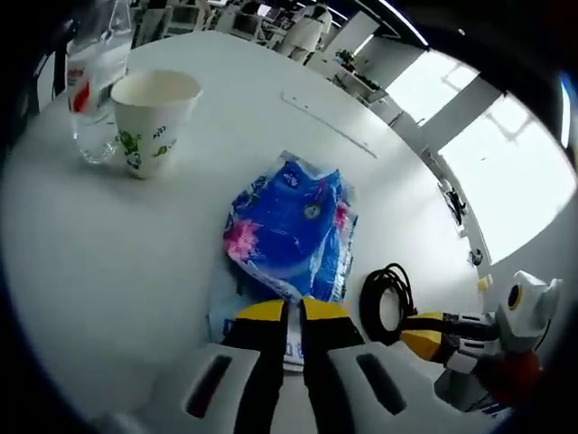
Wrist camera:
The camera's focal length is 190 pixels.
Compare the depth of the spot at pixel <418, 165> and the spot at pixel <330, 240>; which is closer to the camera?
A) the spot at pixel <330, 240>
B) the spot at pixel <418, 165>

A) the spot at pixel <330, 240>

Determine whether the spot at pixel <317, 284> or the spot at pixel <261, 106> is closer to the camera.
A) the spot at pixel <317, 284>
B) the spot at pixel <261, 106>

A) the spot at pixel <317, 284>

Of the spot at pixel <200, 77> and the spot at pixel <333, 280>, which is a longer way from the camera?
A) the spot at pixel <200, 77>
B) the spot at pixel <333, 280>

A) the spot at pixel <200, 77>

How far back from the lens is the spot at pixel <386, 294>?
A) 428 millimetres
B) 223 millimetres

B) 223 millimetres

